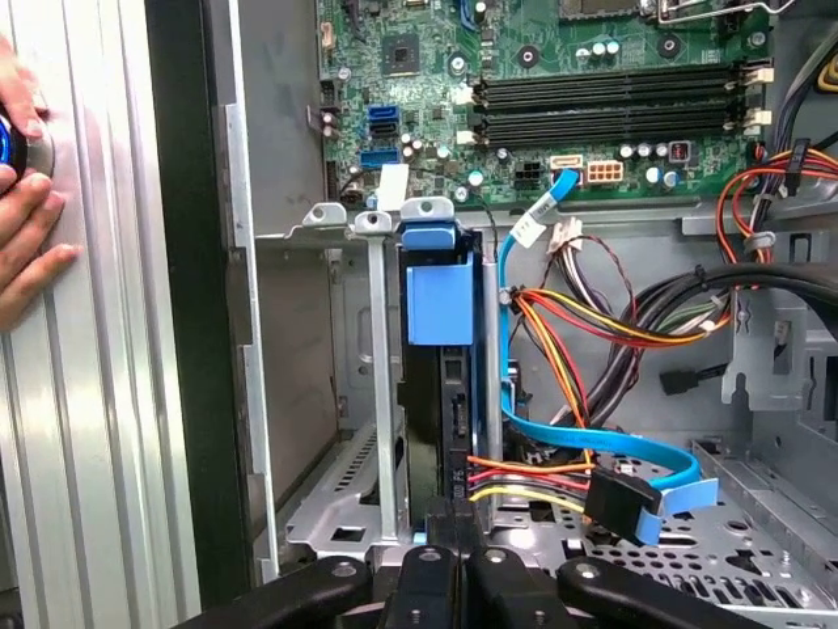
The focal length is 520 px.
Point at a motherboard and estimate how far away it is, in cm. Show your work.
Pixel: (490, 95)
Edges: (321, 104), (762, 104)
Size in pixels = 762 - 321 = 441 px
True size ~ 23.8 cm
Distance from the camera = focal length * true size / size in pixels = 520 * 23.8 / 441 = 28.1 cm
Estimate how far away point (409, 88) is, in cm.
30.0
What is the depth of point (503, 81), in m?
0.29
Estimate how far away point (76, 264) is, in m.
0.36
